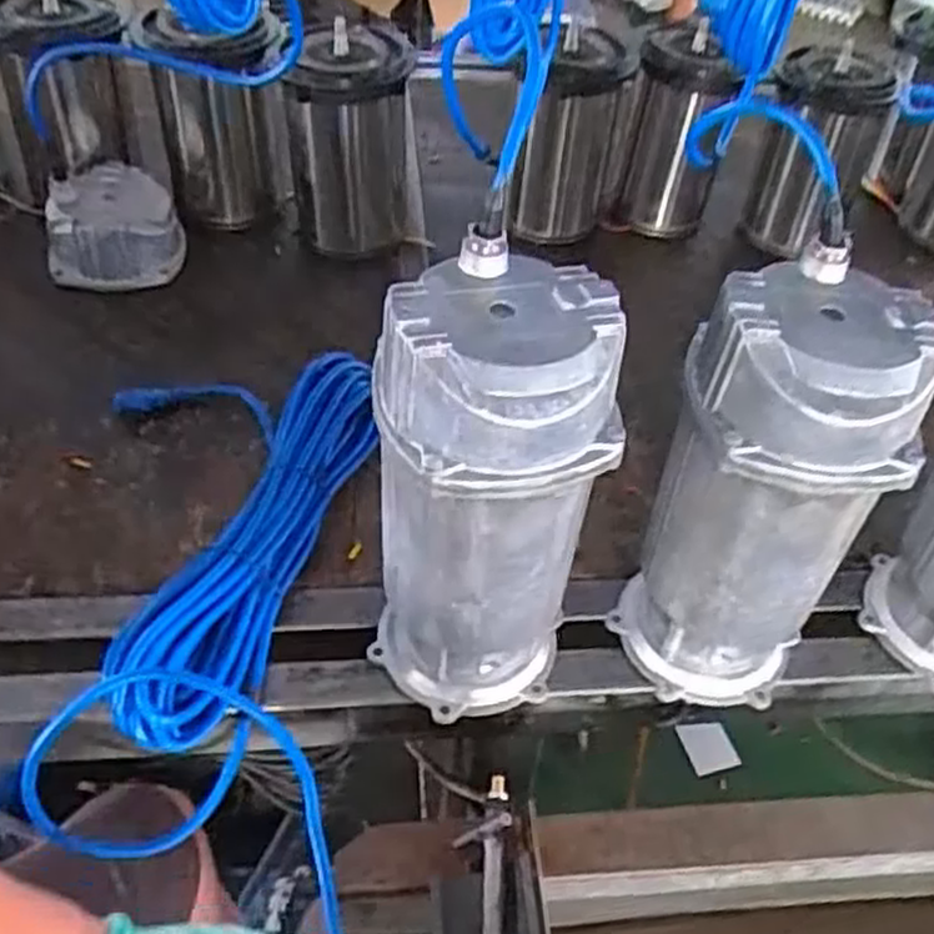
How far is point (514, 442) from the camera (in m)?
0.52
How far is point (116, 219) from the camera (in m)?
0.93
